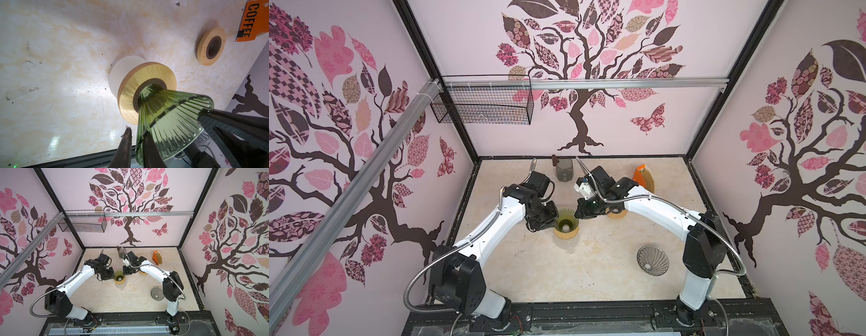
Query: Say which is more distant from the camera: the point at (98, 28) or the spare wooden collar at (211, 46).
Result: The spare wooden collar at (211, 46) is more distant.
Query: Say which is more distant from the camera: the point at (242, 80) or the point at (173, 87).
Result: The point at (242, 80) is more distant.
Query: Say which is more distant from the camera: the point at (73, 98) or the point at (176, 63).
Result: The point at (176, 63) is more distant.
